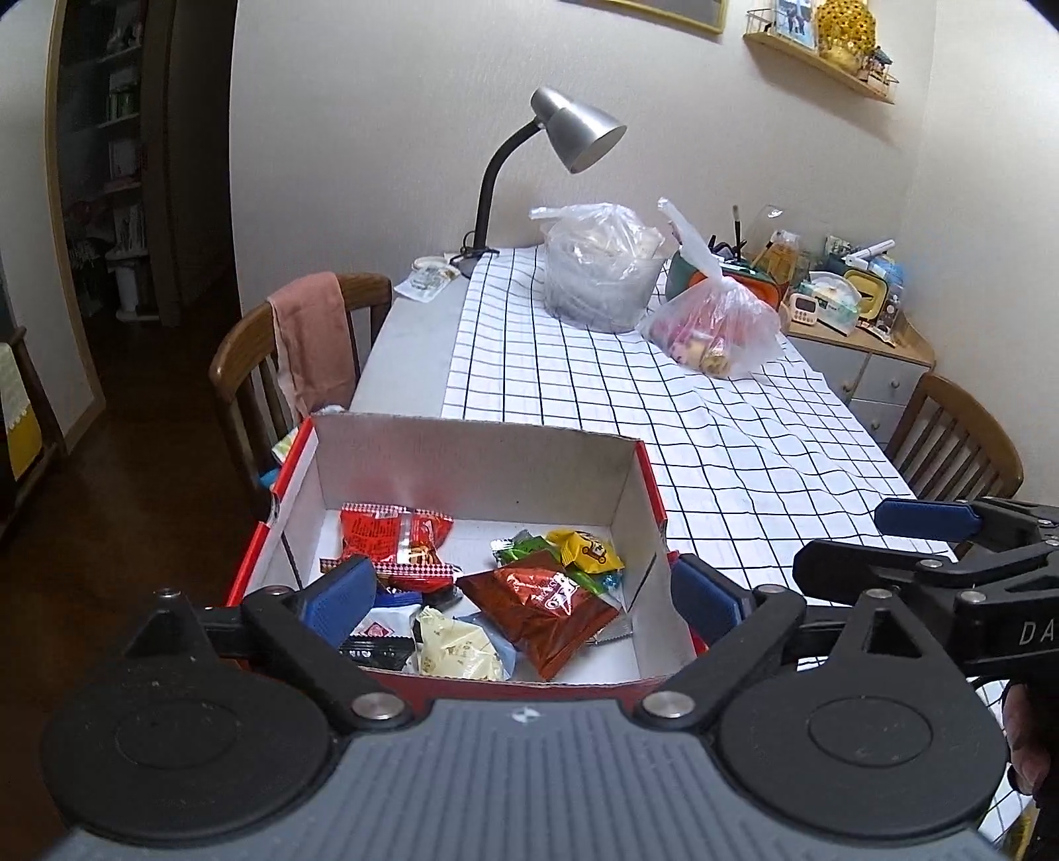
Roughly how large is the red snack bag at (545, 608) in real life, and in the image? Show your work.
True size ≈ 7.6 cm
Edges: (504, 566), (581, 645)
Size in pixels = √((581 − 504)² + (645 − 566)²) = 110 px
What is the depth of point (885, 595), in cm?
7.9
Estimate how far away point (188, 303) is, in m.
2.245
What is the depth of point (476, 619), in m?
0.343
